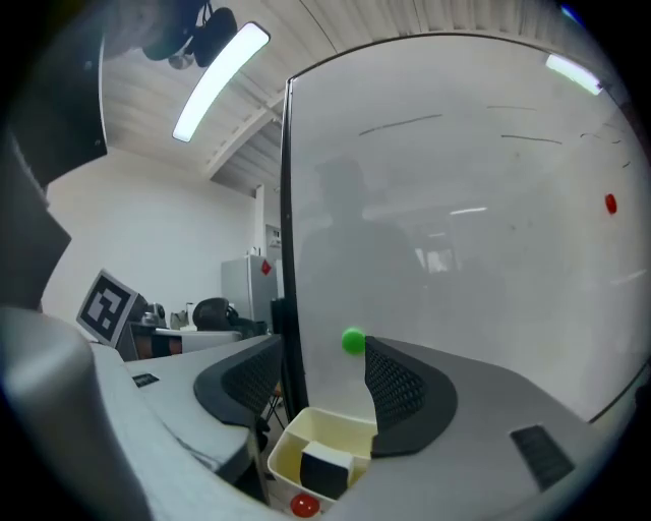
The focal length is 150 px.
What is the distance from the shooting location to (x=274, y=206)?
3101 mm

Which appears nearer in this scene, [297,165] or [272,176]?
[297,165]

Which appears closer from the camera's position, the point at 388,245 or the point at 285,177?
the point at 388,245

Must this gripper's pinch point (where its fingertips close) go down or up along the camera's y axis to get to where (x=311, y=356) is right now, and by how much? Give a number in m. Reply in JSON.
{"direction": "down", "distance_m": 0.092}

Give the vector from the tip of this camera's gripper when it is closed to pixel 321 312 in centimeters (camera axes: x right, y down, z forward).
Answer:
(0.1, 2.3, 10.1)

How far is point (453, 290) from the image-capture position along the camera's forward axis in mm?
141

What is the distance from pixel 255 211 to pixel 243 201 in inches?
12.08

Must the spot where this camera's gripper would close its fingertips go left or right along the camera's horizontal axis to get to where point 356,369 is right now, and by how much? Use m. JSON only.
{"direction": "right", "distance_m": 0.047}

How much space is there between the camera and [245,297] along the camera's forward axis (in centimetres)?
190.4

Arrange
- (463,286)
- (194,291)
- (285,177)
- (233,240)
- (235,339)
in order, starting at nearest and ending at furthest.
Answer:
1. (463,286)
2. (235,339)
3. (285,177)
4. (194,291)
5. (233,240)

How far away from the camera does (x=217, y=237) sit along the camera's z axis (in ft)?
7.16

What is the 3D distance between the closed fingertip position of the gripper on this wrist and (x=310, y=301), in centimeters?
11.1

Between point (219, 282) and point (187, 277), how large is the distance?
0.48 metres

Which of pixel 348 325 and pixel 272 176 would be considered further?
pixel 272 176

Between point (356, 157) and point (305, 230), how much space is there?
0.14 m

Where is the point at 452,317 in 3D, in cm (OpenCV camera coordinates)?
(14.1, 6.7, 13.8)

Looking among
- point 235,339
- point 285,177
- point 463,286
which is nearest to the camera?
point 463,286

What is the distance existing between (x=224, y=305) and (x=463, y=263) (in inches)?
37.33

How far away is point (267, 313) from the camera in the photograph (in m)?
2.08

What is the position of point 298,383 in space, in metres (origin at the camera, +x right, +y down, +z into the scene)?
(-0.043, 0.193, 0.199)

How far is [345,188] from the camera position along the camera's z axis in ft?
0.68

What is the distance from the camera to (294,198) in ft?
0.81

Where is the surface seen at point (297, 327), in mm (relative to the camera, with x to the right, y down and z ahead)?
(-42, 101, 214)

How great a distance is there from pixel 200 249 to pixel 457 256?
270.4 cm

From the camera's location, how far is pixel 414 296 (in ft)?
0.52

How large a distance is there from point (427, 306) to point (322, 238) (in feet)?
0.52

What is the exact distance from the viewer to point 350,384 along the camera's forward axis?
6.99 inches
